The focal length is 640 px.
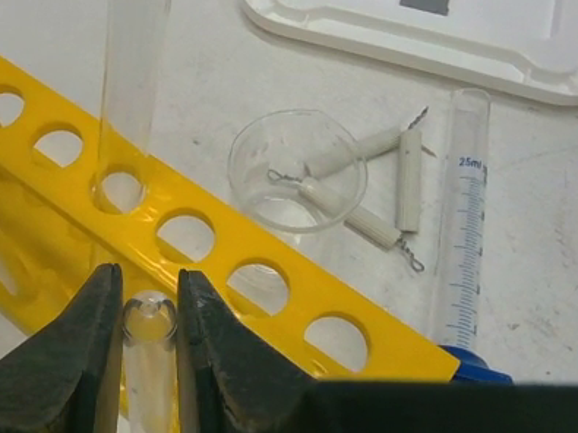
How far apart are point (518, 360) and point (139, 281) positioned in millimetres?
189

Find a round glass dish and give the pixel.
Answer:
[264, 147]

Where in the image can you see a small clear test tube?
(147, 359)

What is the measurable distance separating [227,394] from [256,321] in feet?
0.461

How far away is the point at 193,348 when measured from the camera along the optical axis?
96 millimetres

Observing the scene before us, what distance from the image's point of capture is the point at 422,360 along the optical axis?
216 mm

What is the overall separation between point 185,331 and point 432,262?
242mm

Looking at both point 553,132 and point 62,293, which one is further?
point 553,132

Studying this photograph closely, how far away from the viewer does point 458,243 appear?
12.27 inches

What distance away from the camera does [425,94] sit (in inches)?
14.95

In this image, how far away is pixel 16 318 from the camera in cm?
28.6

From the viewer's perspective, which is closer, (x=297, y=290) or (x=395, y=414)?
(x=395, y=414)

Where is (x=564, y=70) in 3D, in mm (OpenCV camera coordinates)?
(149, -81, 385)

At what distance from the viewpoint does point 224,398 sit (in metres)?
0.074

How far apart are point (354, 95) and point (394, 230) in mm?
87

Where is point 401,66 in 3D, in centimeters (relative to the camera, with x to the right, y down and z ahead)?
(6.3, -8.7, 38.5)

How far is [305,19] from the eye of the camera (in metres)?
0.387

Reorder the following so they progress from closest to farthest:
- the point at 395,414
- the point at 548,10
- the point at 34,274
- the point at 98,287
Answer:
1. the point at 395,414
2. the point at 98,287
3. the point at 34,274
4. the point at 548,10

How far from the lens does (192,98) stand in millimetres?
359
